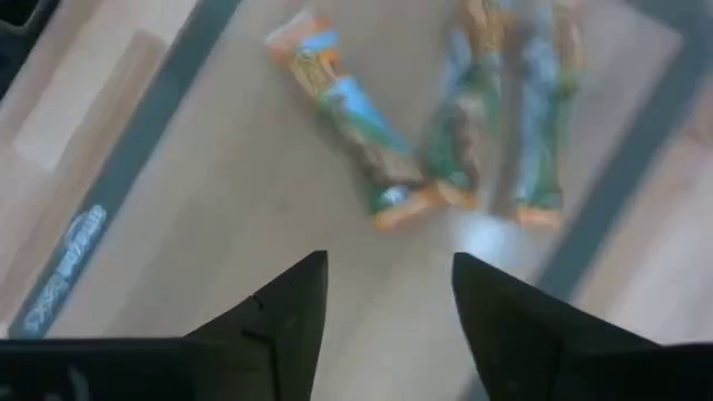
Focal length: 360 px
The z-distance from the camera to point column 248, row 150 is 225 mm.
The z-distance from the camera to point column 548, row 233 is 215 mm.
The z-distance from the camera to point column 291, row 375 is 69 mm.
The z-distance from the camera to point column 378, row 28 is 222 mm.
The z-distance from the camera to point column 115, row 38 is 231 mm.
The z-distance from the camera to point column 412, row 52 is 221 mm.
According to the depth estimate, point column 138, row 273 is 227 mm from the camera.
